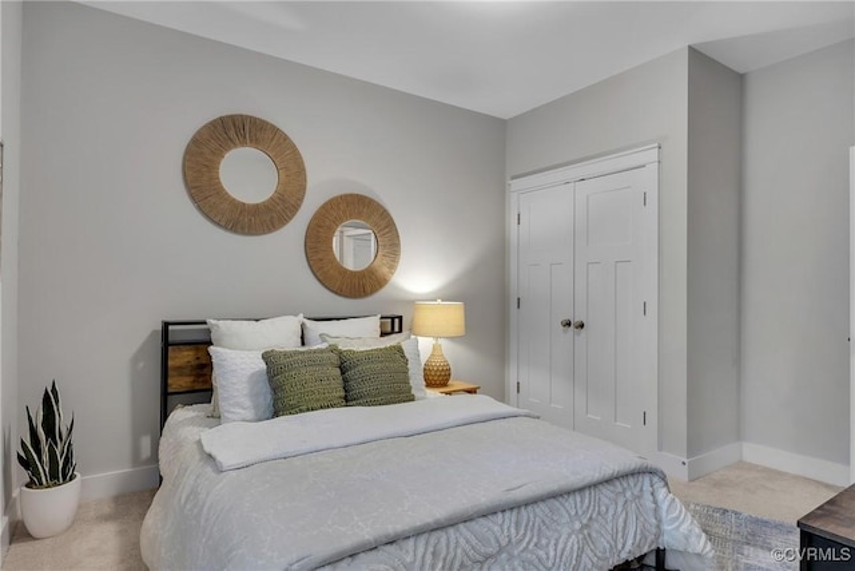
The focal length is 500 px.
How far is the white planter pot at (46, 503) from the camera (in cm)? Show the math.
Opposite edges: (78, 473), (33, 537)
True size ≈ 36.3 cm
Size in the image = √((78 − 33)² + (537 − 473)²) = 78 px
Distance = focal length × true size ÷ size in the image = 500 × 36.3 ÷ 78 = 232.7 cm
